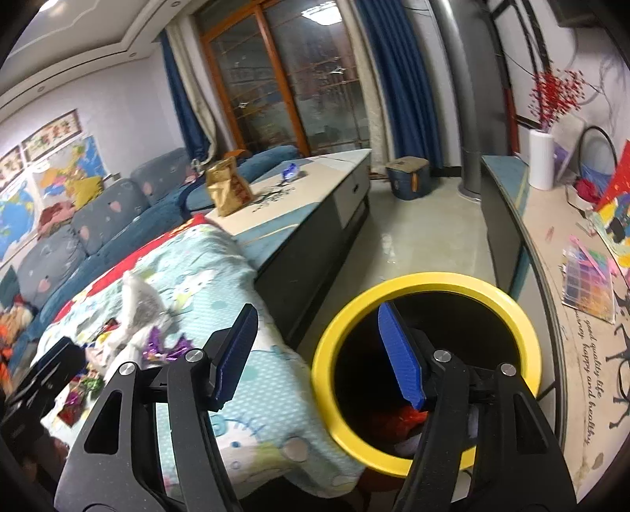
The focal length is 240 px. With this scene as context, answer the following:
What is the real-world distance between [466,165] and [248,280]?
5.291ft

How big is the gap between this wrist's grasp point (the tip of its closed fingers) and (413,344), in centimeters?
5.9

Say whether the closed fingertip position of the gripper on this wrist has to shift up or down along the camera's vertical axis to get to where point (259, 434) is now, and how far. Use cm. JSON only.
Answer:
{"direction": "down", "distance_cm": 11.6}

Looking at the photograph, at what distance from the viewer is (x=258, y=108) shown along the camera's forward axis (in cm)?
230.8

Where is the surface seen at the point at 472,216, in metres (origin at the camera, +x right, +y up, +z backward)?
(0.964, 0.214, -1.253)

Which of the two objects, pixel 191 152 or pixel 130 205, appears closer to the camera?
pixel 130 205

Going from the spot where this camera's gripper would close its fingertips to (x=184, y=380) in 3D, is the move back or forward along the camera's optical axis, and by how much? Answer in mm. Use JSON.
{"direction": "back", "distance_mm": 70}

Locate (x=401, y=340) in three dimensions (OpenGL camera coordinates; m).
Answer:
(0.034, -0.036, -0.088)

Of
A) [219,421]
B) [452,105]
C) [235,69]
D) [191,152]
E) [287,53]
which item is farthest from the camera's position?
[191,152]

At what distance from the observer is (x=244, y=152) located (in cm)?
239.3

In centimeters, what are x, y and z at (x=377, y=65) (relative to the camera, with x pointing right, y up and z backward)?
(46.0, 136.7, -135.8)

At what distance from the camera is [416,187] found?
154.1 centimetres

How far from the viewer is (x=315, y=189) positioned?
1031 mm

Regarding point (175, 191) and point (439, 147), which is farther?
point (175, 191)

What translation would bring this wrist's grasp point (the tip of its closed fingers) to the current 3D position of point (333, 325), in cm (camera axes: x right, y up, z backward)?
(2.3, -5.9, -17.2)

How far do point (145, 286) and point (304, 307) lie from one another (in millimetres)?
677

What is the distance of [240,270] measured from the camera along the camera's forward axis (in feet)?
1.369

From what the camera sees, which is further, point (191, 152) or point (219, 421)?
point (191, 152)

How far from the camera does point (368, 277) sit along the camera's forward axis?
3.649ft

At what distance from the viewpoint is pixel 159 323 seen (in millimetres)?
270

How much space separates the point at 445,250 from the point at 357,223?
1.738 ft

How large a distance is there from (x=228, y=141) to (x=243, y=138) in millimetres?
199

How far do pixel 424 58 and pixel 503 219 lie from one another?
1.502 metres

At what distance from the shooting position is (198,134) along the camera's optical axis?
2.268 metres

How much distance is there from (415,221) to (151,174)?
2.878 m

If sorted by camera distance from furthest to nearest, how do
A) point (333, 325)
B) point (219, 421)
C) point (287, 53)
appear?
point (287, 53), point (333, 325), point (219, 421)

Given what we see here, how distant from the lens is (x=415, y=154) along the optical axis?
5.473 feet
